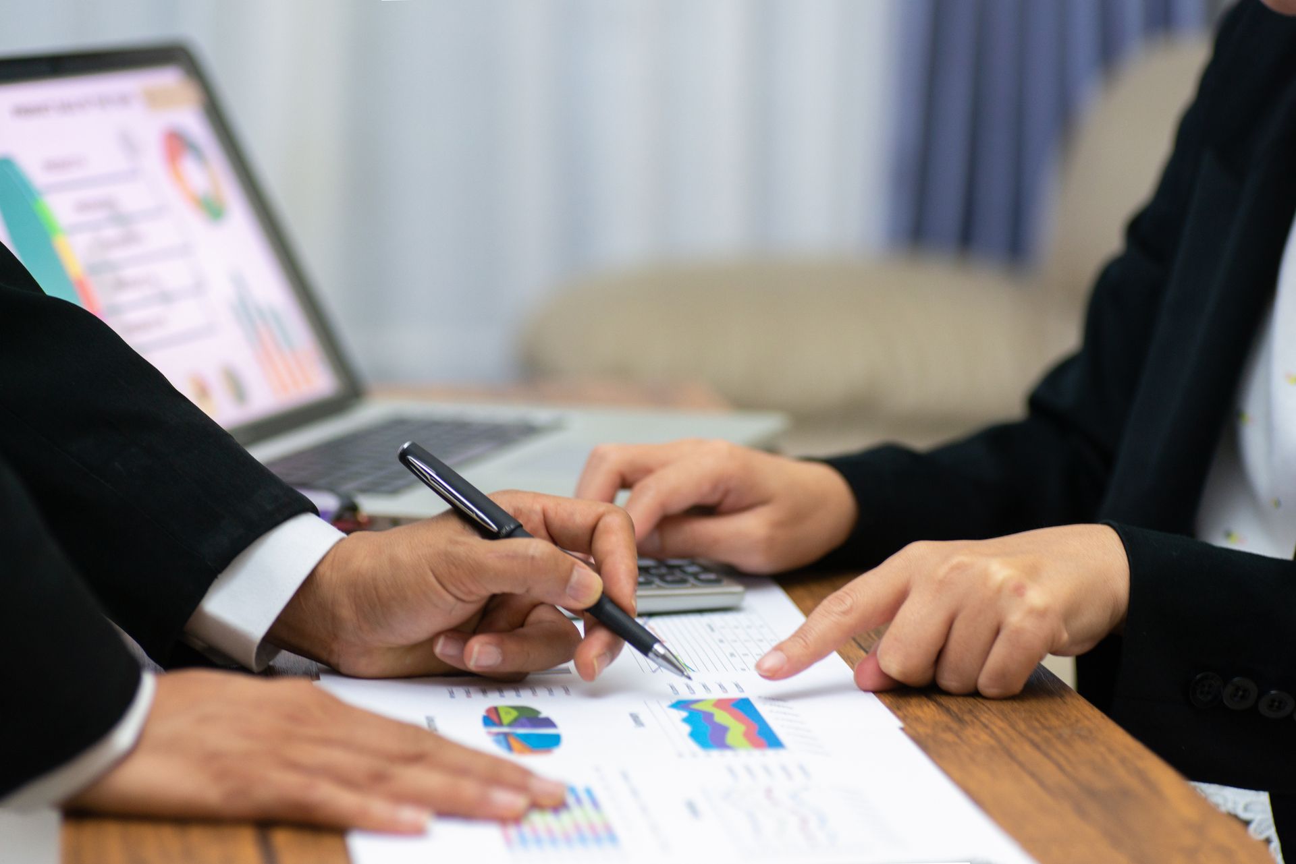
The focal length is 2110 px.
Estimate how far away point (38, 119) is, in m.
1.115
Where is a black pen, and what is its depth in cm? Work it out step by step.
Location: (514, 529)
Endpoints: (402, 446), (690, 679)
Apparent span = √((690 - 402)² + (679 - 446)²) = 370 px
True span ≈ 14.2 cm
Distance = focal length · true span / apparent span = 2110 · 14.2 / 370 = 81.0 cm
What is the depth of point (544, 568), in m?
0.782
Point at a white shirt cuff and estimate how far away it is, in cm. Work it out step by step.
Location: (259, 589)
Endpoints: (211, 648), (319, 519)
Apparent span = √((319 - 211)² + (648 - 519)²) = 168 px
True span ≈ 6.5 cm
Distance = focal length · true span / apparent span = 2110 · 6.5 / 168 = 81.6 cm
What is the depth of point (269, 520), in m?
0.820
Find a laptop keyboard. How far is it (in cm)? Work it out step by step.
Location: (381, 446)
Endpoints: (270, 469), (545, 427)
Apparent span = √((545 - 270)² + (469 - 427)²) = 278 px
True span ≈ 15.2 cm
Distance = focal length · true span / apparent span = 2110 · 15.2 / 278 = 115.4 cm
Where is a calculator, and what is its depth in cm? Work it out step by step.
Location: (686, 586)
Endpoints: (639, 586), (745, 589)
Apparent span = √((745 - 639)² + (589 - 586)²) = 106 px
True span ≈ 4.6 cm
Distance = focal length · true span / apparent span = 2110 · 4.6 / 106 = 91.6 cm
